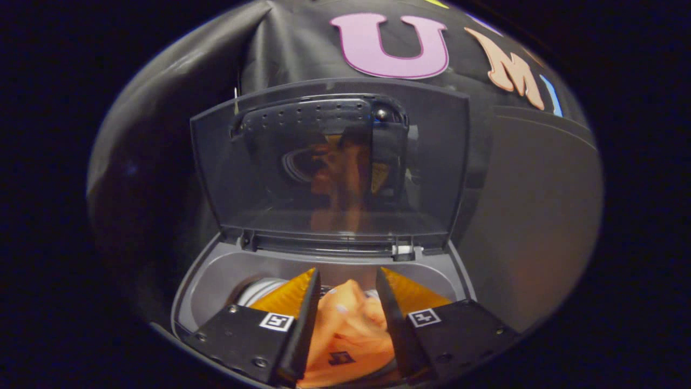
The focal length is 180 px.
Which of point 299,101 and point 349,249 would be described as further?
point 349,249

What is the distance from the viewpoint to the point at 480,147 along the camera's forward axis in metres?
0.35

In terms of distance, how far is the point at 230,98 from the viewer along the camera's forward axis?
285 millimetres

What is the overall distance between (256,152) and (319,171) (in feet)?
0.25

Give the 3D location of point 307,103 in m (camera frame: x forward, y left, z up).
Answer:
(0.138, 0.040, 0.105)

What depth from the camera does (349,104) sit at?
139 mm

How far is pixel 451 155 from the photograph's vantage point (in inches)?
6.63

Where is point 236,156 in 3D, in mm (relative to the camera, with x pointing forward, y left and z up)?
(172, 135, 60)

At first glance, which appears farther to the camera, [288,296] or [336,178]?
[336,178]

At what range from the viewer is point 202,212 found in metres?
0.29

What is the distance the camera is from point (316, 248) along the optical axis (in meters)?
0.23

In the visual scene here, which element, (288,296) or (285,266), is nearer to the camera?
(288,296)

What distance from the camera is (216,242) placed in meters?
0.22

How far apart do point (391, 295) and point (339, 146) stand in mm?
151

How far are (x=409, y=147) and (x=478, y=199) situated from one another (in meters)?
0.40

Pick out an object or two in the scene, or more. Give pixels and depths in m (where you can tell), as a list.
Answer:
- metal drum (262, 289): 0.201 m
- hinge bar (324, 243): 0.227 m
- orange garment (348, 324)
- grey washing machine (216, 275): 0.184 m
- plain grey panel (534, 216)

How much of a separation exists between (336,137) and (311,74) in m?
0.36

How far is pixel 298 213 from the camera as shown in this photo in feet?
0.69
